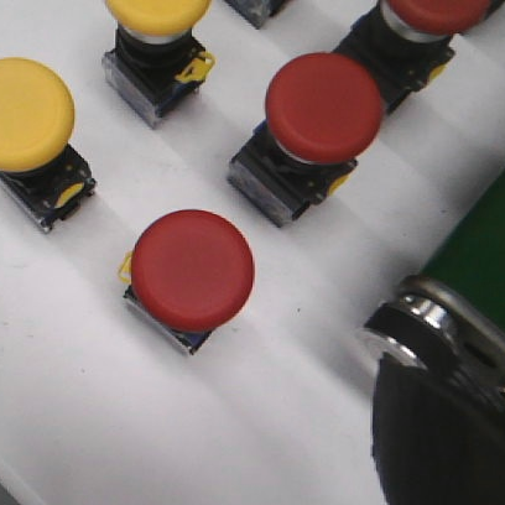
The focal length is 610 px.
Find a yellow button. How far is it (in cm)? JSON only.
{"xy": [11, 105], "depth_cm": 19.1}
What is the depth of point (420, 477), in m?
0.089
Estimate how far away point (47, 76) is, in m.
0.194
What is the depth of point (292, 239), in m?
0.264
